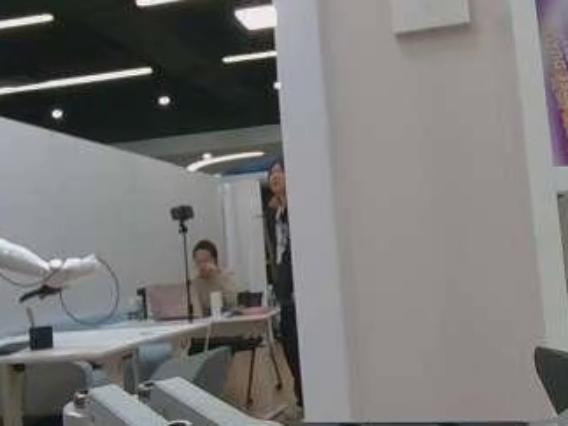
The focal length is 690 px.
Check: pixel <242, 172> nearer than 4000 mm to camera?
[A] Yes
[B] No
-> B
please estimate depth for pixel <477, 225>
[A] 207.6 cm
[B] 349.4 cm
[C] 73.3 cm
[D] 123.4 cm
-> C
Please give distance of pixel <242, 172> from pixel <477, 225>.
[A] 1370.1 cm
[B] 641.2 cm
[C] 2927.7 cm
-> B
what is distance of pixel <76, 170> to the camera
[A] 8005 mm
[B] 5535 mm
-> B
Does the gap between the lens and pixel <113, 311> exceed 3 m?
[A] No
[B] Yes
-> B
